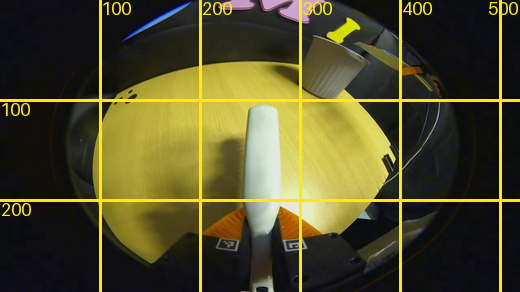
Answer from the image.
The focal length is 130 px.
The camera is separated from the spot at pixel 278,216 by eleven centimetres.
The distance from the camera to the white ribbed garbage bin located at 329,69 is twenty-seven centimetres.
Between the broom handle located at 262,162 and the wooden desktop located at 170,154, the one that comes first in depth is the broom handle.
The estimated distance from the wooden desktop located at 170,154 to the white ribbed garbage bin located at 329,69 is forty-seven centimetres.
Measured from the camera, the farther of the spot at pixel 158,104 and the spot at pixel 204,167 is the spot at pixel 158,104.
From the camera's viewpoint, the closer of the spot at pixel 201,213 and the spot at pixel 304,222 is the spot at pixel 304,222.
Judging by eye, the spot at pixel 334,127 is thirty-three centimetres from the camera.
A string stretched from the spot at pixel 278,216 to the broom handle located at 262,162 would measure six centimetres.
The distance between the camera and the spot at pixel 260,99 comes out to thirty-one centimetres.
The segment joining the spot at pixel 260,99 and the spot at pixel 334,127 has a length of twenty-three centimetres.
